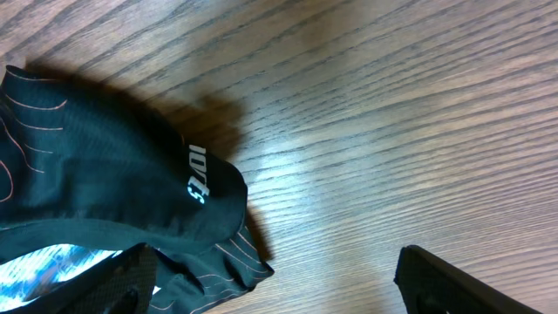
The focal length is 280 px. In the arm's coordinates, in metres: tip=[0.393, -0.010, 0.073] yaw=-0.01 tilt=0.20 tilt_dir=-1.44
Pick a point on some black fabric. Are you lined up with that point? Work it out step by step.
Black fabric: at (111, 187)
Where the gripper would land: (273, 136)
Error right in the image ≈ -0.078 m
Error up in the image ≈ -0.007 m
Image right, in the arm's axes = (cos(yaw), sin(yaw)) = (cos(-0.01), sin(-0.01)) = (1.000, -0.010)
Image up, in the arm's axes = (-sin(yaw), cos(yaw)) = (0.010, 1.000)
Move = error right × image right + error up × image up = -0.078 × (1.000, -0.010) + (-0.007) × (0.010, 1.000) = (-0.078, -0.006) m
Goal = tip + move = (0.393, -0.010) + (-0.078, -0.006) = (0.315, -0.016) m
Length of the move = √((-0.078)² + (-0.006)²) = 0.078 m
Lined up (within 0.02 m)? 0.078 ≥ 0.02, so no
